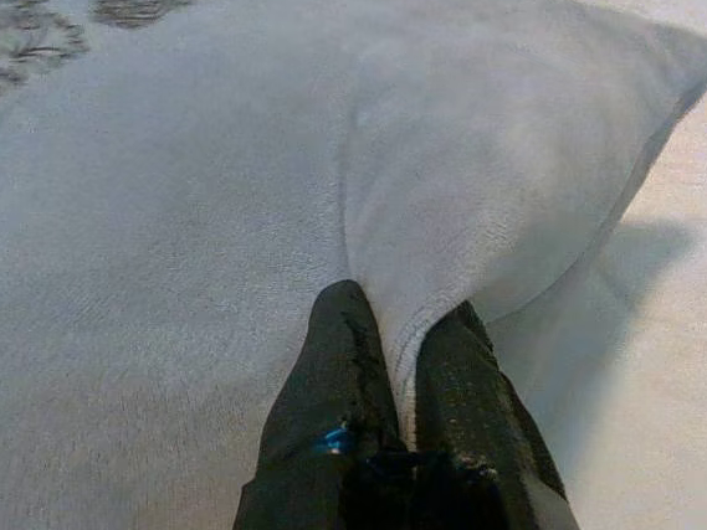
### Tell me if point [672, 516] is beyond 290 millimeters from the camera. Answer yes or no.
No.

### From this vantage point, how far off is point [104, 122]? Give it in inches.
It's about 6 inches away.

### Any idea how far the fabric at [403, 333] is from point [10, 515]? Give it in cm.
Roughly 8 centimeters.

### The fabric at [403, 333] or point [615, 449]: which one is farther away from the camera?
I'd go with point [615, 449].

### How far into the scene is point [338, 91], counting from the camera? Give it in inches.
Roughly 5 inches from the viewpoint.

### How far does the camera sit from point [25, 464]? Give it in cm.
Close to 9 centimeters.

